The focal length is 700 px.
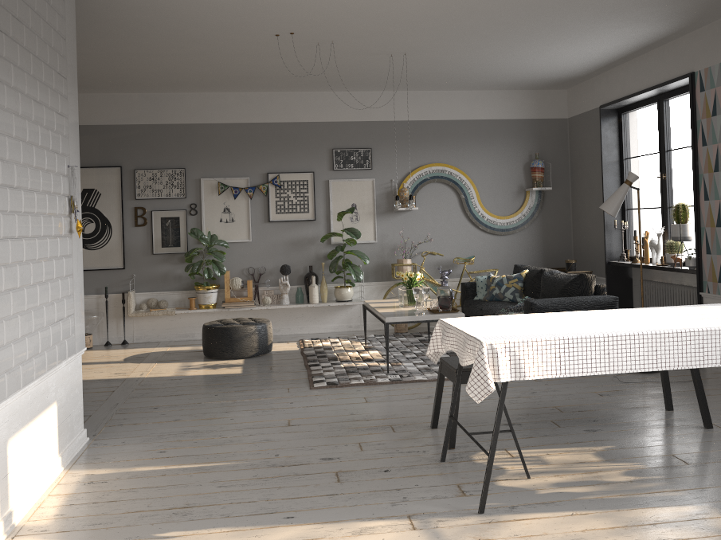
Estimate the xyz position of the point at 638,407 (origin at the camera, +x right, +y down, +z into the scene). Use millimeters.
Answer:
(1917, 943, 4932)

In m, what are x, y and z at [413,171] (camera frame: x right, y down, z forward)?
(0.66, -1.24, 8.83)

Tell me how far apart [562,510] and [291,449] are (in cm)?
166

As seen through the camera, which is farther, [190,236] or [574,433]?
[190,236]

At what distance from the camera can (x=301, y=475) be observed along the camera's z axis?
3.86m

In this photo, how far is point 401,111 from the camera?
8.81m

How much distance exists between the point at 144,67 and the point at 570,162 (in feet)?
17.7

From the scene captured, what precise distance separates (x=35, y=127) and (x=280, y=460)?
7.38 ft

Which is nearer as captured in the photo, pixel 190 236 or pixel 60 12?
pixel 60 12

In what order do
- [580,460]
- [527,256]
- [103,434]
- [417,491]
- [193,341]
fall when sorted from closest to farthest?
[417,491]
[580,460]
[103,434]
[193,341]
[527,256]

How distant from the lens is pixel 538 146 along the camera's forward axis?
907 cm

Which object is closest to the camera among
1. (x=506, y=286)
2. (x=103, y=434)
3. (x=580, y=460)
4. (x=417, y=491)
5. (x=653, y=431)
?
(x=417, y=491)

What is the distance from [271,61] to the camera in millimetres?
6984

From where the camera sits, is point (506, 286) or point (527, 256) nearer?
point (506, 286)

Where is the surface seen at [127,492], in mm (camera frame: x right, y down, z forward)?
(-1186, 1130, 3696)

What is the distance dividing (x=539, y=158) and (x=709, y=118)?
9.80 feet

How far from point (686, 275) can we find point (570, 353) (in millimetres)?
4650

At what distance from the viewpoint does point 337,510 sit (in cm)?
337

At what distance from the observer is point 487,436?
440 centimetres

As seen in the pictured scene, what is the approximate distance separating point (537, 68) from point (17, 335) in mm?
6169

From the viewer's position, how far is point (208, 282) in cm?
838

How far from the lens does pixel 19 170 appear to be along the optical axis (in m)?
3.40

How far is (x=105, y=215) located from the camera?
27.6 ft
